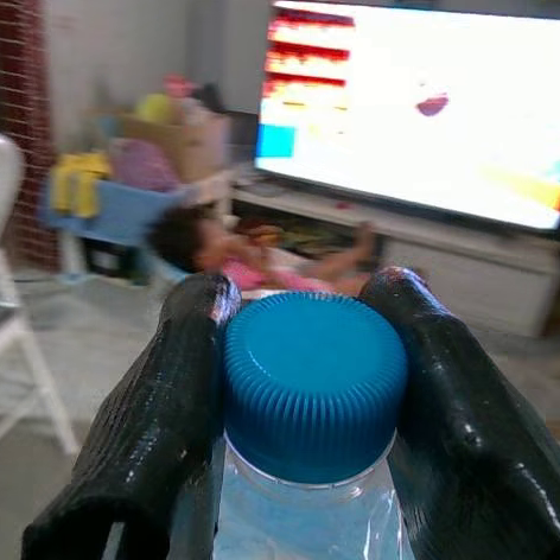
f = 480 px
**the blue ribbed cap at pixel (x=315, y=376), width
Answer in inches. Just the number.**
1.0

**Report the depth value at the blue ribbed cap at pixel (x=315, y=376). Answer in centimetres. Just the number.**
7.0

